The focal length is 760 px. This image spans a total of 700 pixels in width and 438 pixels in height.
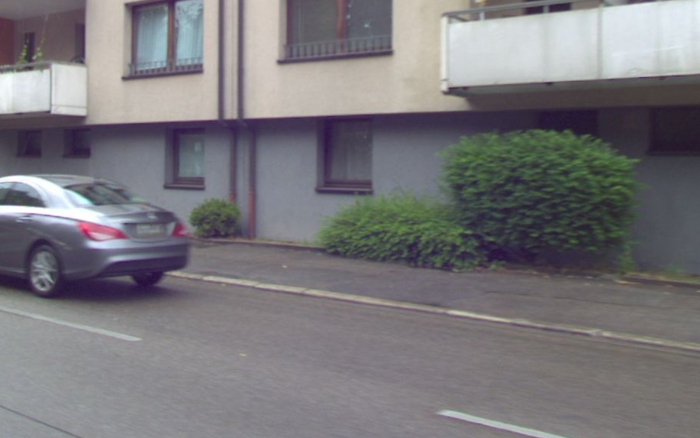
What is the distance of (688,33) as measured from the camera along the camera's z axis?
32.6 feet

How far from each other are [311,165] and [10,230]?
658cm

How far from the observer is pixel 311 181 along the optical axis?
47.2 feet

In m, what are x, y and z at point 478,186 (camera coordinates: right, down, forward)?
(1.79, -0.46, 11.29)

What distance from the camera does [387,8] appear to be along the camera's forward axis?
1340 centimetres

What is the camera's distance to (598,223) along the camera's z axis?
1041 centimetres

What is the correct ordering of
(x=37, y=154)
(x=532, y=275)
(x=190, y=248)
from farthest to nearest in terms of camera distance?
1. (x=37, y=154)
2. (x=532, y=275)
3. (x=190, y=248)

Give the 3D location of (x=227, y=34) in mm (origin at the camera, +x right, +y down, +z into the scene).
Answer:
(-2412, -3529, 14688)

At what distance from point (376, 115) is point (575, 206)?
399 cm

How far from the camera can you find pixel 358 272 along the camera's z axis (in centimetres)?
1102

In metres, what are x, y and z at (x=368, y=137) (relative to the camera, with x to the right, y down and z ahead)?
(0.32, -1.49, 14.38)

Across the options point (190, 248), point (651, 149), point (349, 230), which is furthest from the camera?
point (349, 230)

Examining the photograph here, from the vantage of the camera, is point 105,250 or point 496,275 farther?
point 496,275

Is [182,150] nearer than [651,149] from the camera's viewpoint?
No

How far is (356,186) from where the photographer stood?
14.2 m

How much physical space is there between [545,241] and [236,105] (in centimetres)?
660

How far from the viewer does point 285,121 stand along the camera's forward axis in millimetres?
14624

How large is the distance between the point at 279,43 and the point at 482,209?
5.32 metres

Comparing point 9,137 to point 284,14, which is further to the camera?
point 9,137

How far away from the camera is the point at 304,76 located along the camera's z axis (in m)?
13.9

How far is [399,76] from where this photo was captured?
12932mm

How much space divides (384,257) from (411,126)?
253 centimetres

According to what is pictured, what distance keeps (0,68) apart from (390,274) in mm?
13634
